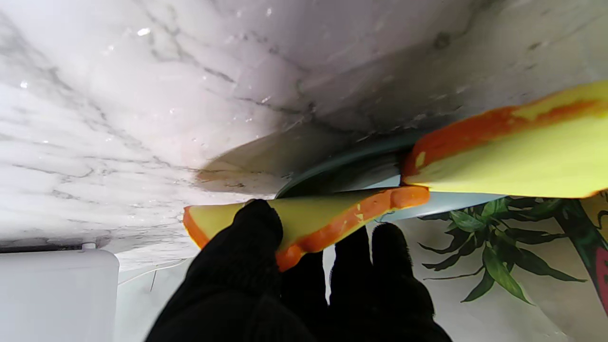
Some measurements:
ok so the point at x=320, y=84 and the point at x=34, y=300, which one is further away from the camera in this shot point at x=34, y=300
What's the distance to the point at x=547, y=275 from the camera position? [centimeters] 55.0
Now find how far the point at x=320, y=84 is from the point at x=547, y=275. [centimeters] 73.8
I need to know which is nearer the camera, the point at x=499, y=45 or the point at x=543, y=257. point at x=499, y=45
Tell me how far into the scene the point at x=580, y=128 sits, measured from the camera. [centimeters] 6.9
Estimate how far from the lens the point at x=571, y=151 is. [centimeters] 8.1
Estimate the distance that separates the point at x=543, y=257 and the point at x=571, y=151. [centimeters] 68.7
